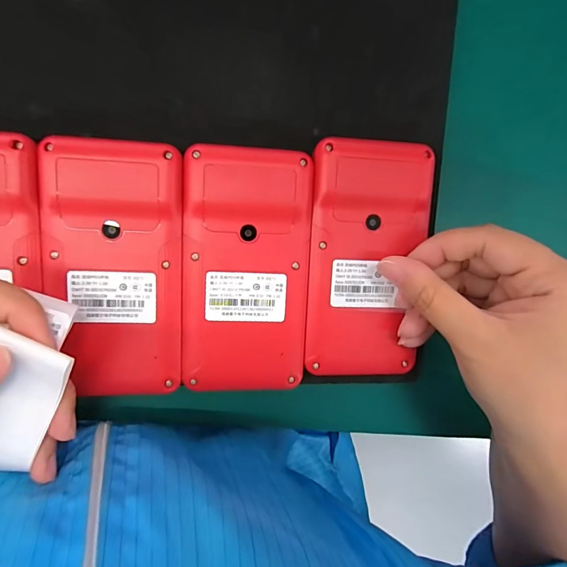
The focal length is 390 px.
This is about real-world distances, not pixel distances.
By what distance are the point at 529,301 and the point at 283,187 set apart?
11.8 centimetres

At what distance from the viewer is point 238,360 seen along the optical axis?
0.661ft

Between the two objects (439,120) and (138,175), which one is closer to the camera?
(138,175)

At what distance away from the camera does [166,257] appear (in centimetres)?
18.8

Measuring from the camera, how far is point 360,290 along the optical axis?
0.203 metres

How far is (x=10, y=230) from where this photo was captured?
0.175 metres

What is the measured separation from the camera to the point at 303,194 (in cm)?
19.1

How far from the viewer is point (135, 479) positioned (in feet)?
0.539

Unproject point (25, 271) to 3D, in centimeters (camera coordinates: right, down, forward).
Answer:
(-11.8, -0.6, 18.0)

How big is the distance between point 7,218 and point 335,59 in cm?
17.4

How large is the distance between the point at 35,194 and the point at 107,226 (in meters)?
0.033

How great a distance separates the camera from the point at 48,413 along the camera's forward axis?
156 mm

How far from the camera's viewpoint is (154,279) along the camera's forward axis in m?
0.188

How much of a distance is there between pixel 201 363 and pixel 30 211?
10.5 cm

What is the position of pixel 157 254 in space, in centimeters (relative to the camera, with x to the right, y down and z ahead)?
(-6.0, -1.4, 18.6)

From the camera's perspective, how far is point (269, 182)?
0.186m

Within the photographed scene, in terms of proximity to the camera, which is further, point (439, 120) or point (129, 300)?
point (439, 120)

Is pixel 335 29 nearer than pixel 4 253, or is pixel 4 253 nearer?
pixel 4 253

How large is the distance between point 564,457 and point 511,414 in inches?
1.35

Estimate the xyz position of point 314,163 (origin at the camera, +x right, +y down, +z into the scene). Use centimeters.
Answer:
(1.5, -5.9, 19.2)

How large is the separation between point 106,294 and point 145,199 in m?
0.048
